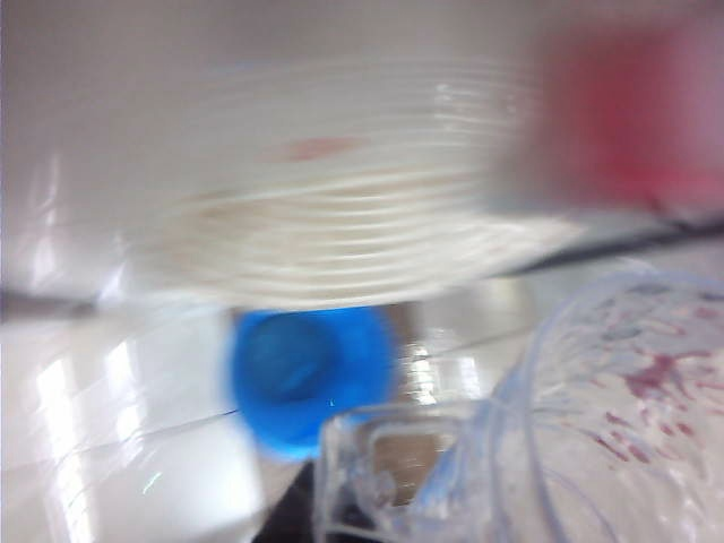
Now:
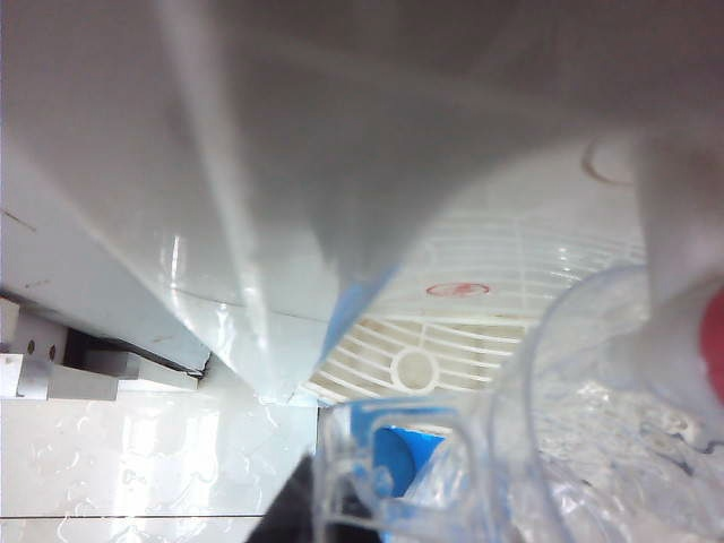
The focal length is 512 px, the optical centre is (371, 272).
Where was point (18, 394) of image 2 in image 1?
out of view
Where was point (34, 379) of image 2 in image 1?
out of view
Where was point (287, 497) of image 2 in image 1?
on the gripper
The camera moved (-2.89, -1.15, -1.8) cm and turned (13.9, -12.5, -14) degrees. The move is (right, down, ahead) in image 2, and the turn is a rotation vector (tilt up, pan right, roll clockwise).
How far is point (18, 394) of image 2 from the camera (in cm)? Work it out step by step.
In image 1: out of view, so can't triangulate
Estimated depth: about 26.5 cm
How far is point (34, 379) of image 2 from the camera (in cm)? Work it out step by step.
In image 1: out of view, so can't triangulate
Estimated depth: about 28.2 cm
